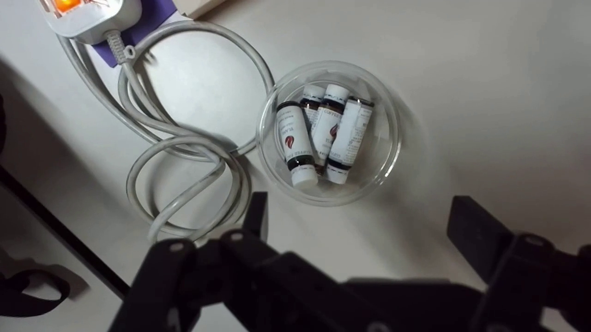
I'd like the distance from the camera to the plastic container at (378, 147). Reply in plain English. Roughly 347 mm.
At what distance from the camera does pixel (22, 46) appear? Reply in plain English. About 334 mm.
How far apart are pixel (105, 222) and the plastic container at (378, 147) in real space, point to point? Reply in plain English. Straight line: 303 mm.
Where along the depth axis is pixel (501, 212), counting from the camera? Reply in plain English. 360 mm from the camera.
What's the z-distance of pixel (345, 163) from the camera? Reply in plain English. About 303 mm from the camera.
